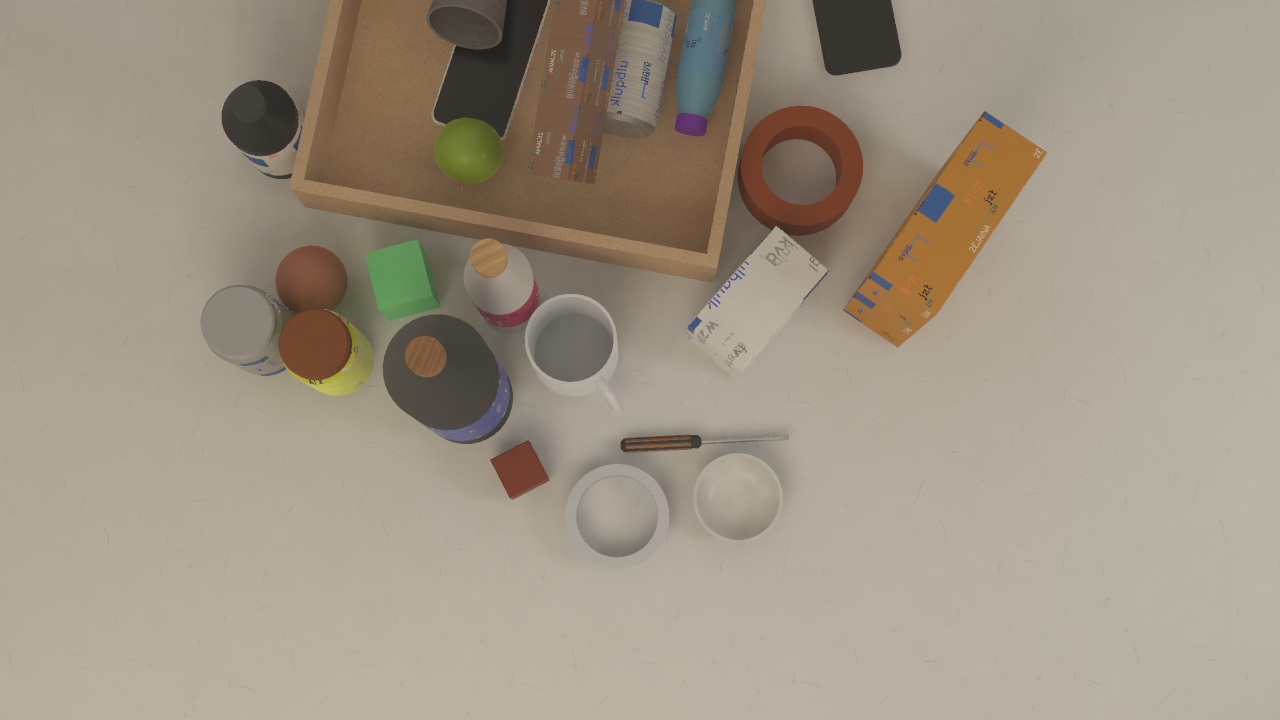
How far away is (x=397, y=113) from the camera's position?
1.583 m

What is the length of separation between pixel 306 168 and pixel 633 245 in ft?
1.016

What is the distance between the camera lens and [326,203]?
5.032 ft

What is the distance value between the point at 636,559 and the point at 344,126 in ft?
1.654

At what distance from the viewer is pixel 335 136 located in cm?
158.0

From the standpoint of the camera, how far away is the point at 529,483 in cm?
150.1

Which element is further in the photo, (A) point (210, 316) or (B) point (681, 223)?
(B) point (681, 223)

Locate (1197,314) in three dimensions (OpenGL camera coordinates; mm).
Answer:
(534, 44, -1562)

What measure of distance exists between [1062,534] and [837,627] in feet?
0.754

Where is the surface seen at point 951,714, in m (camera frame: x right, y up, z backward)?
(0.289, -0.329, -1.514)

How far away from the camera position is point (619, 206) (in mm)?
1572

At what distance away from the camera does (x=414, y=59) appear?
1590 millimetres

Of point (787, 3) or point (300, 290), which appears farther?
point (787, 3)

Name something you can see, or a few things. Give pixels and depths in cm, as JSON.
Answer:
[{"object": "bottle", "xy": [703, 63], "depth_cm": 154.4}, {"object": "block", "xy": [402, 280], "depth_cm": 149.8}]

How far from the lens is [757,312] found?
1.484 metres

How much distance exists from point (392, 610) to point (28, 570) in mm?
344

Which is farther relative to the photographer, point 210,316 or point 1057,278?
point 1057,278

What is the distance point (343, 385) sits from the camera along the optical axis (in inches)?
58.70
